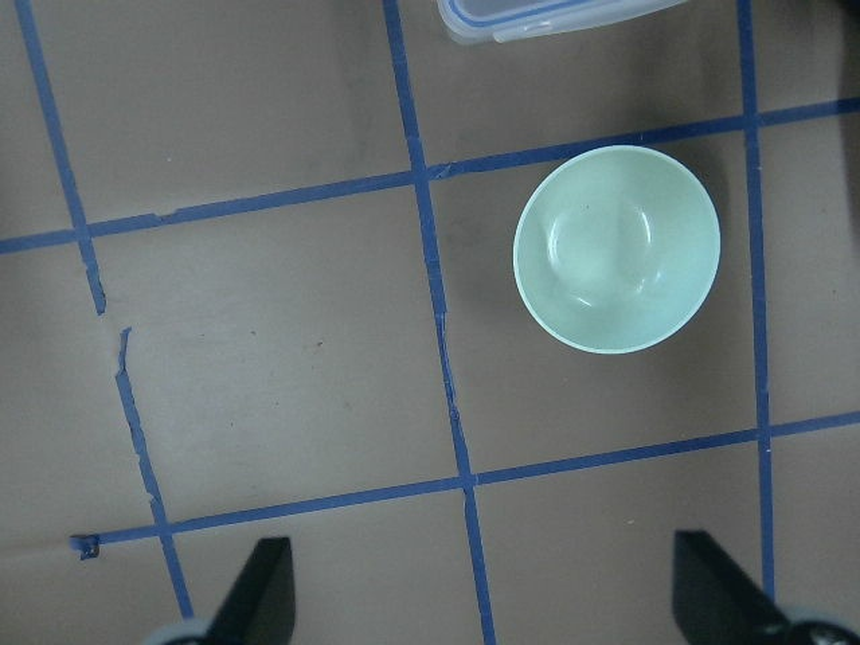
the green bowl at (616, 242) offset from gripper (L/R) = Right: 120 millimeters.
the green bowl at (616, 242) forward offset from fingertips along the approach axis = 306 millimeters.
